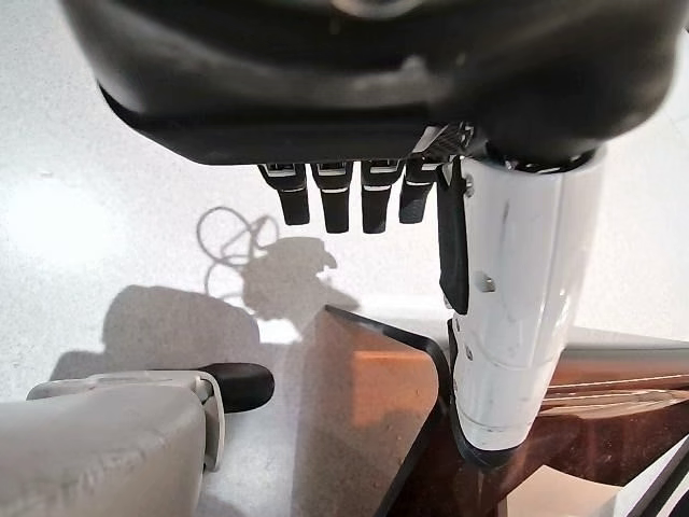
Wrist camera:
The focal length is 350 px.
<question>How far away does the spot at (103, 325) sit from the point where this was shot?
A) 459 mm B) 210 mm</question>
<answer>A) 459 mm</answer>
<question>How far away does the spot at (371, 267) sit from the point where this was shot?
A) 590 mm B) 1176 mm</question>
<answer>A) 590 mm</answer>
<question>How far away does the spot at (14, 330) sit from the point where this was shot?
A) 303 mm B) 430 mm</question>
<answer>B) 430 mm</answer>
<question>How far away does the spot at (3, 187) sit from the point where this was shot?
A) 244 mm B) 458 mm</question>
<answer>B) 458 mm</answer>
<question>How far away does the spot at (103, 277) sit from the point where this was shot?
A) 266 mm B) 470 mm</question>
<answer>B) 470 mm</answer>
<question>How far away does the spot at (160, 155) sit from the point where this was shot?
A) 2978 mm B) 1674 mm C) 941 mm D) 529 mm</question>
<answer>D) 529 mm</answer>
